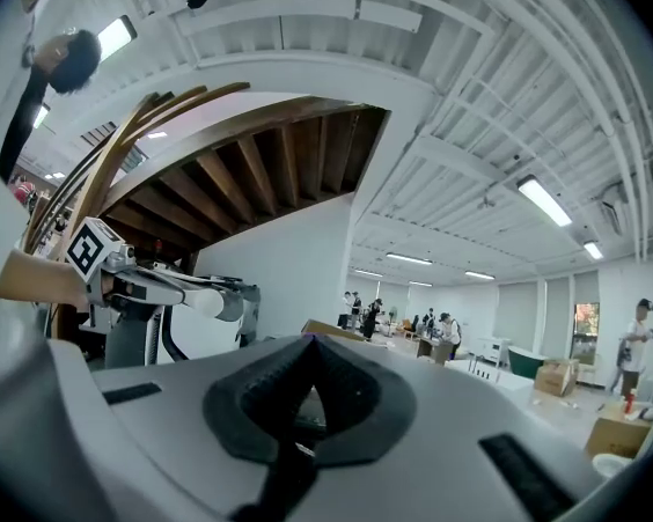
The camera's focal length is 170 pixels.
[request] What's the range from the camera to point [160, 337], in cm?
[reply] 54 centimeters, roughly.
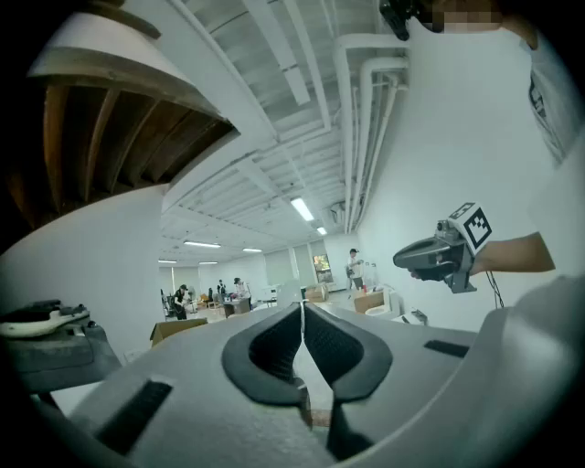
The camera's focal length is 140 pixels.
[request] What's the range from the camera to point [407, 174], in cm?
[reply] 117 centimeters, roughly.
